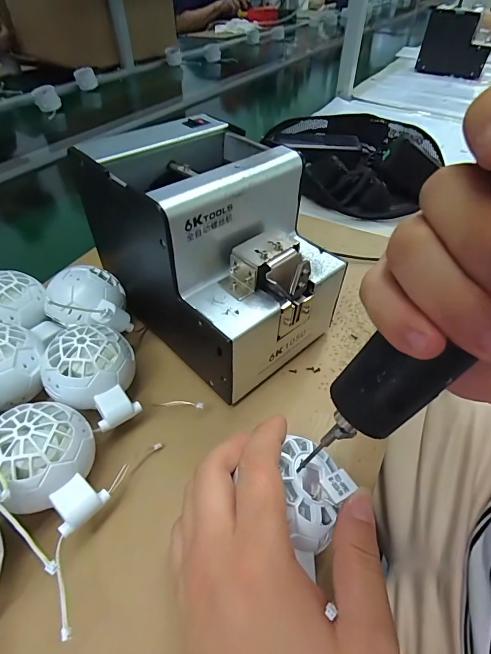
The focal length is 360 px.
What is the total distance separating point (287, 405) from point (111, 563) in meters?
0.155

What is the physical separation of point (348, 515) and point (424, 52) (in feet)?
4.225

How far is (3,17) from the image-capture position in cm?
94.2

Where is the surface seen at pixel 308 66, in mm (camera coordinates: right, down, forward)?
(377, -1574, 2174)

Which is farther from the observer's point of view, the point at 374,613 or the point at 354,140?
the point at 354,140

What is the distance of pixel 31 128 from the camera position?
3.263 feet

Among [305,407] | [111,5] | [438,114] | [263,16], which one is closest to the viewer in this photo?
[305,407]

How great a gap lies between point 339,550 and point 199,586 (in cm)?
6.5

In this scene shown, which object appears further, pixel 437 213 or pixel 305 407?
pixel 305 407

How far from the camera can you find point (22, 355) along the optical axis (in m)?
0.256

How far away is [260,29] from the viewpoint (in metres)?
1.582

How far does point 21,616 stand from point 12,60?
137.6 cm

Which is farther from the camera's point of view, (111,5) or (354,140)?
(111,5)

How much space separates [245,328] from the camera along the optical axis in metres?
0.232

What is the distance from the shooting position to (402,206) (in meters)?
0.514

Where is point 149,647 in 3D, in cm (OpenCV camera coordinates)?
(-4.8, 16.0, 18.0)

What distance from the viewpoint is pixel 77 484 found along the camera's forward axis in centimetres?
21.0

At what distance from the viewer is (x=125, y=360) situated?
10.32 inches

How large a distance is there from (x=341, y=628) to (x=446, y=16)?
137.7 cm

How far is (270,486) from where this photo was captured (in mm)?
170

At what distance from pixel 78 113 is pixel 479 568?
1251mm

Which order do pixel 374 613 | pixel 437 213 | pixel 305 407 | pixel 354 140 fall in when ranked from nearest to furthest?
pixel 437 213
pixel 374 613
pixel 305 407
pixel 354 140

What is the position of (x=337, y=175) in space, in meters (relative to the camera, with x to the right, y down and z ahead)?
(0.126, -0.208, 0.495)
